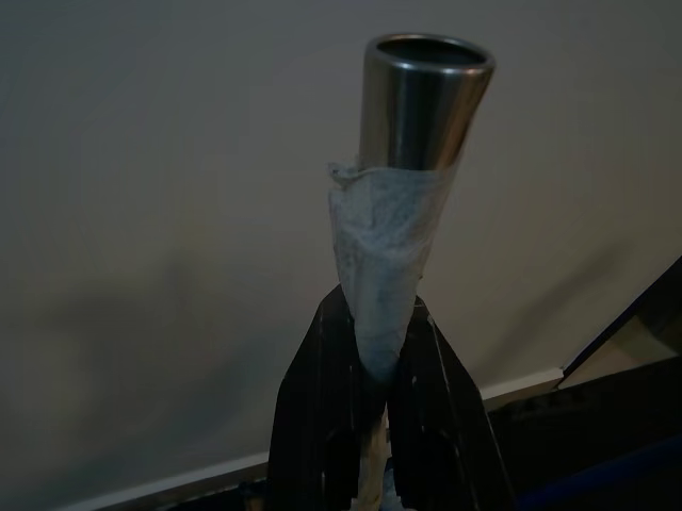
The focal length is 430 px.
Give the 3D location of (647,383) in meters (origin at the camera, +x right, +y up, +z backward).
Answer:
(0.622, -0.259, -0.873)

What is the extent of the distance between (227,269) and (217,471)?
0.43m

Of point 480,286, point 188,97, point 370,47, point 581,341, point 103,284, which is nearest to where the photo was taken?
point 370,47

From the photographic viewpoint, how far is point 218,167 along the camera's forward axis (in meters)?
0.25

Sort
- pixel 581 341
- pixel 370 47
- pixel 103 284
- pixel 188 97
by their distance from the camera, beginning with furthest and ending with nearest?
pixel 581 341
pixel 103 284
pixel 188 97
pixel 370 47

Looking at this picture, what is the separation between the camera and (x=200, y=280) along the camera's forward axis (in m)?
0.32

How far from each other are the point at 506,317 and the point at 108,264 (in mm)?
445

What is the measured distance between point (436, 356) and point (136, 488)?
0.66 meters

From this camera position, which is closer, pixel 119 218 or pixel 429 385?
pixel 429 385

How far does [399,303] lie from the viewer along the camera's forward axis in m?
0.07

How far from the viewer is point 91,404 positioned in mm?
392

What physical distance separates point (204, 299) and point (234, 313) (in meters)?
0.03

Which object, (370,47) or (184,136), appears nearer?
(370,47)

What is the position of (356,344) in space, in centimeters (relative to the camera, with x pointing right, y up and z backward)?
(0.2, -1.5, -7.4)

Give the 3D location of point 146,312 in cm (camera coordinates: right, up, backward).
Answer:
(-14.8, -4.2, -32.4)

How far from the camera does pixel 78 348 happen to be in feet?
1.09

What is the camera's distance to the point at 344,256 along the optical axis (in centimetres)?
6.8

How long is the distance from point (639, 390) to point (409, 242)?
103.0cm

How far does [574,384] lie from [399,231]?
956 mm

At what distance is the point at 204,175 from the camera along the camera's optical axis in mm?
254

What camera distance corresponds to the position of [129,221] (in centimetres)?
26.2

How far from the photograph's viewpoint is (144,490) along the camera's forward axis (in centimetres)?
59.1

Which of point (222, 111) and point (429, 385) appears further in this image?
point (222, 111)
